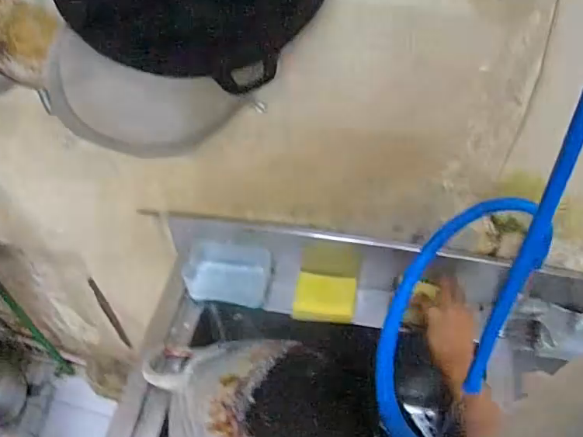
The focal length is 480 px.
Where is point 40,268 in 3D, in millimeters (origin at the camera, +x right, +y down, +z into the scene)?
(-640, 112, 1097)

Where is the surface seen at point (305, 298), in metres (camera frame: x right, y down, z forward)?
(0.024, 0.135, 0.798)

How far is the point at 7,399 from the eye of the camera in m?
1.192

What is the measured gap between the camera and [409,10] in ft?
1.595

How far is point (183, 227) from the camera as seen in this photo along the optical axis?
0.841m

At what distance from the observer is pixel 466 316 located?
658 mm

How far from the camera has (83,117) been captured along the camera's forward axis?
54.9 centimetres

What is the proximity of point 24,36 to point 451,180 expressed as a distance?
1.918 ft

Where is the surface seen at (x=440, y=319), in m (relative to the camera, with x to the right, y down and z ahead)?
(0.215, 0.141, 0.653)

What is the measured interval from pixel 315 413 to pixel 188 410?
6.60 inches

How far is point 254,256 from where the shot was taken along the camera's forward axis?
2.733ft

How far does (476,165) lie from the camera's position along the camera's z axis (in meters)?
0.628

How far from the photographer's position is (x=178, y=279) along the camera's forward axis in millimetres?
807

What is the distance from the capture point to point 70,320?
1311mm
